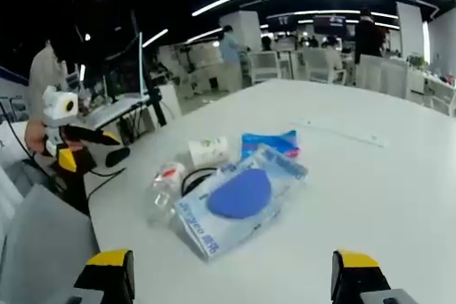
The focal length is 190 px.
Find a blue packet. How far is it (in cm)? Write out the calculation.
Pixel: (284, 143)
Edges: (241, 144), (295, 143)
Size in the image = √((295 - 241)² + (144 - 143)²) = 54 px
True size ≈ 12.3 cm
Distance = focal length × true size / size in the image = 190 × 12.3 / 54 = 43.3 cm
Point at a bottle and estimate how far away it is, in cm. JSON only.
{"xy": [163, 192], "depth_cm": 30.5}
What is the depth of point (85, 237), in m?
0.300
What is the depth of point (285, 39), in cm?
278.9
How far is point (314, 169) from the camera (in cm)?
34.0
